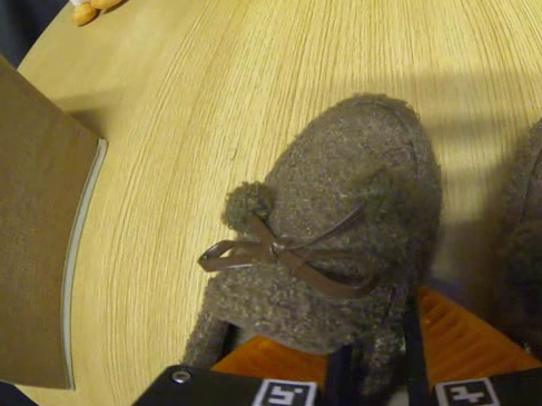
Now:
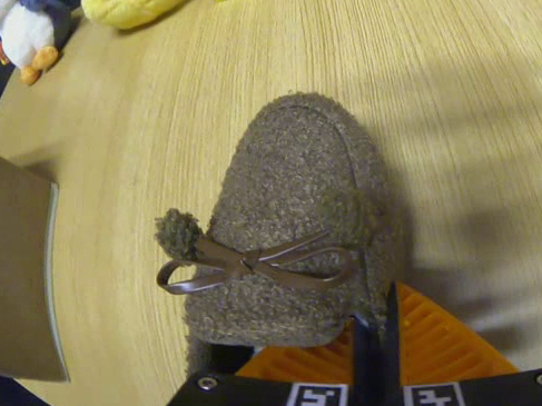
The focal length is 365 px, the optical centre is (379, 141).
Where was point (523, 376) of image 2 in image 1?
on the gripper
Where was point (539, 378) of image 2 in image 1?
on the gripper
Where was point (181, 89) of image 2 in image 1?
[309, 52]
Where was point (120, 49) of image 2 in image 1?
out of view
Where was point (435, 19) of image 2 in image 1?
out of view
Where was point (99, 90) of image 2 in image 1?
[181, 39]
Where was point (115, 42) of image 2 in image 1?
out of view
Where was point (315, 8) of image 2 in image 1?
out of view
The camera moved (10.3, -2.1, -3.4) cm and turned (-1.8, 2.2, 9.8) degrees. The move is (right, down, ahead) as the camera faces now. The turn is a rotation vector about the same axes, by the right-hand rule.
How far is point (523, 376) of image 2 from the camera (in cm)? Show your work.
In image 1: it moves with the camera, so can't triangulate
Depth: about 6.8 cm
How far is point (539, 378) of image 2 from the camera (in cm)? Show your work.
In image 1: it moves with the camera, so can't triangulate
Depth: about 6.5 cm
